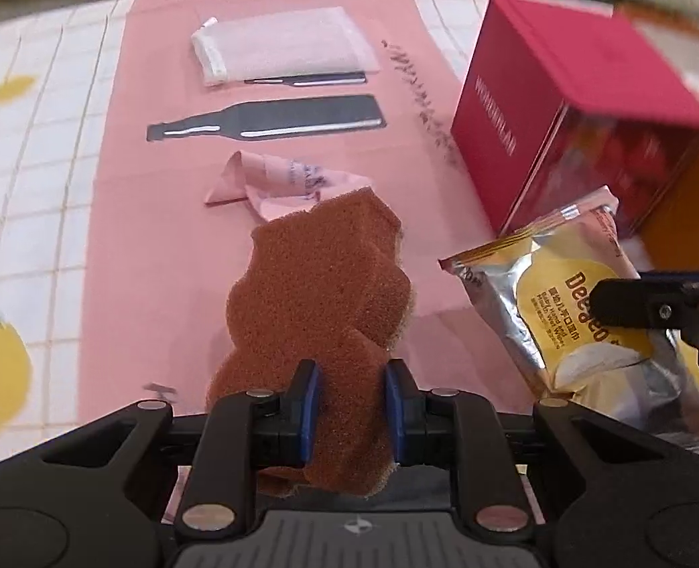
<question>What depth does the camera see pixel (x=151, y=48) at in inches? Just the number.</question>
<answer>15.1</answer>
<question>Distance of pixel (x=80, y=300) relative to pixel (x=648, y=417) in inches? Just the number.</question>
<answer>11.3</answer>
<question>Calculate the distance from pixel (x=151, y=48) to pixel (x=272, y=76). (Unit: inches) Just the number.</question>
<answer>4.8</answer>
<question>Could you estimate how far pixel (x=80, y=300) is from the camera in inches? Just the number.</question>
<answer>10.1</answer>
